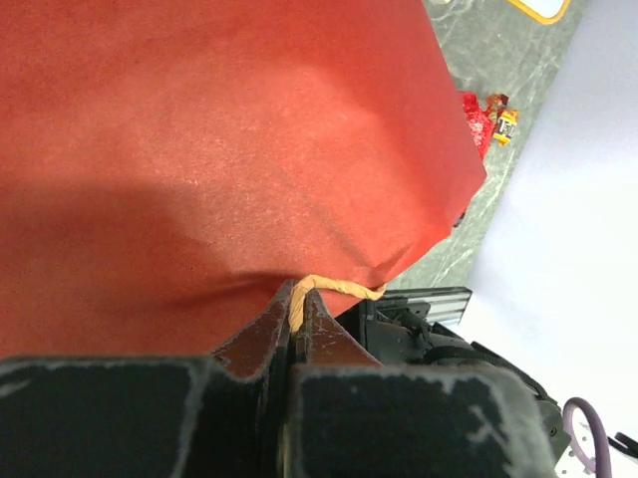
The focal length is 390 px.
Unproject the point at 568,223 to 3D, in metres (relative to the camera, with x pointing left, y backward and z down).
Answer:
(-0.504, -0.777, -0.037)

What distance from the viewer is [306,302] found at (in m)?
0.117

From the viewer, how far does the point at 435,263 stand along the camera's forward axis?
745 mm

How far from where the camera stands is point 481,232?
83.5 centimetres

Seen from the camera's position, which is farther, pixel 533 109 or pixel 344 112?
pixel 533 109

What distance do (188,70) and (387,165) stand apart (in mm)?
88

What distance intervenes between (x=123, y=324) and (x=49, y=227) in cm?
3.6

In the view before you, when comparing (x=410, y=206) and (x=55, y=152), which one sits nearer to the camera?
(x=55, y=152)

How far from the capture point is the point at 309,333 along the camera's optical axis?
0.092m

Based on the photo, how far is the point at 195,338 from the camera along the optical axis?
0.132 m

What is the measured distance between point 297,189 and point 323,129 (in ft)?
0.089

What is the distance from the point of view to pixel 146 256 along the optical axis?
12.5cm

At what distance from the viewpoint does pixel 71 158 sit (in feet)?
0.375

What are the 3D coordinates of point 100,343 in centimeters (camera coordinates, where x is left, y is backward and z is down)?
(6.7, -11.9, 3.1)

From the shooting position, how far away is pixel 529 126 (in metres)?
0.781

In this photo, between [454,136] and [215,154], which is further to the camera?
[454,136]

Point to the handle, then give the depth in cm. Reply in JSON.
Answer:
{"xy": [334, 287], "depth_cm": 15.6}

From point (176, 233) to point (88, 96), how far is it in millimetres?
49
